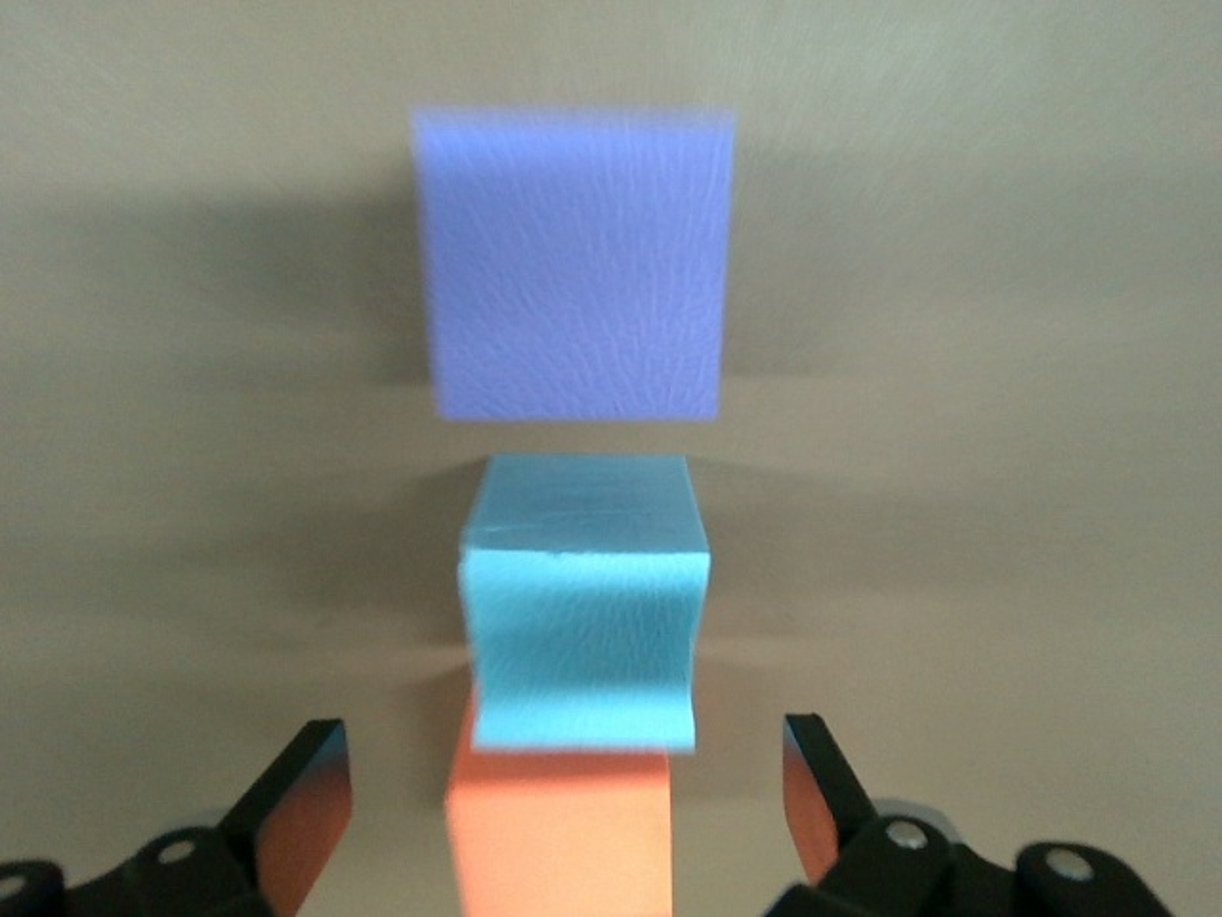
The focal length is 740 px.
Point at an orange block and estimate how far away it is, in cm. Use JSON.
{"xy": [560, 837], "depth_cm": 20.7}
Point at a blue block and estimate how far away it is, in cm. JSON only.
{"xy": [583, 602], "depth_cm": 16.8}
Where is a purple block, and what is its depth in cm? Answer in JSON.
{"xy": [575, 264], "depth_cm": 14.4}
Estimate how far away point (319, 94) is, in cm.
18.5
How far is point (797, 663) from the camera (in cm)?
25.5
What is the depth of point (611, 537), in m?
0.172
